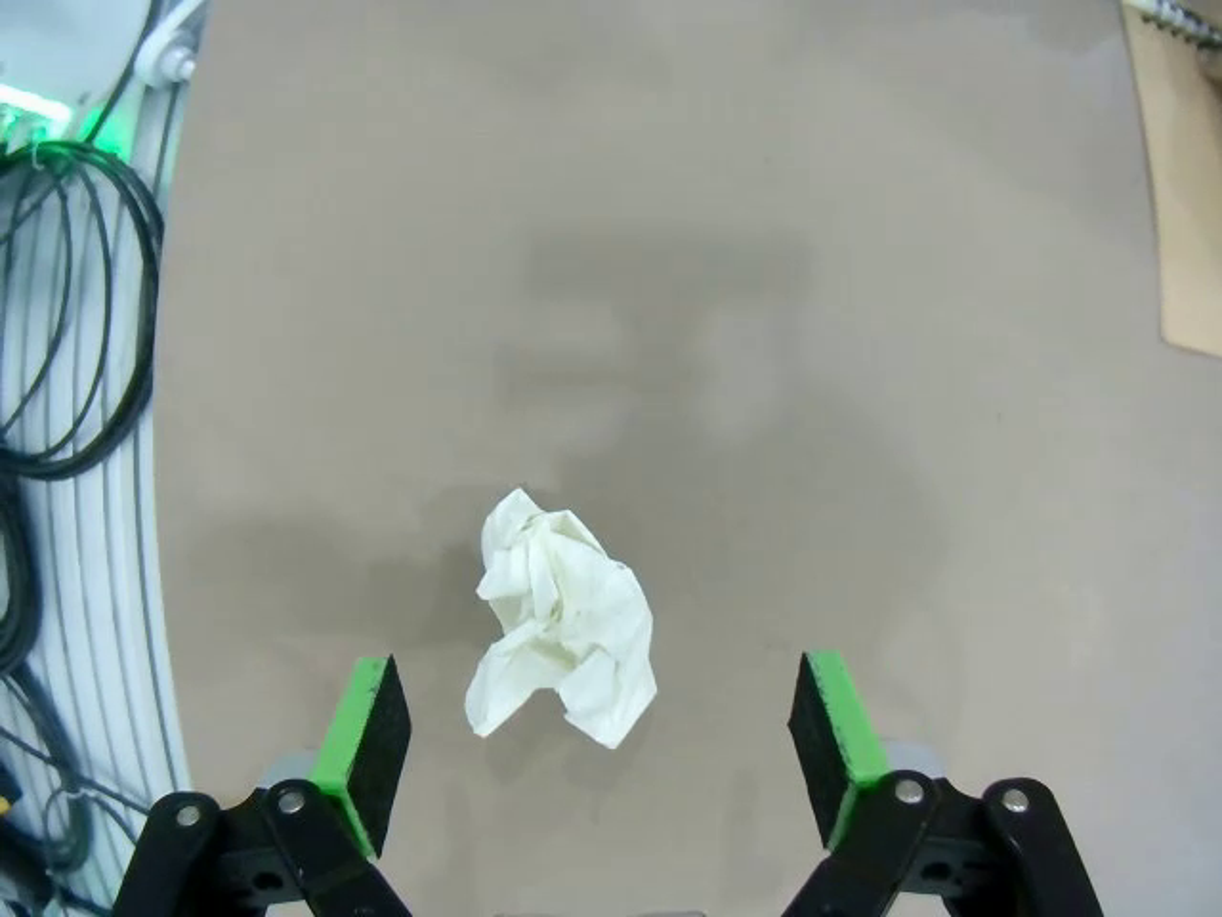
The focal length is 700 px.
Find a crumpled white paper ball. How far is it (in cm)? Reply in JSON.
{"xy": [564, 640], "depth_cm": 16.9}
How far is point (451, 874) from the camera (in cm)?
21.3
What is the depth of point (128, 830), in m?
0.377
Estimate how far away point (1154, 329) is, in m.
0.184
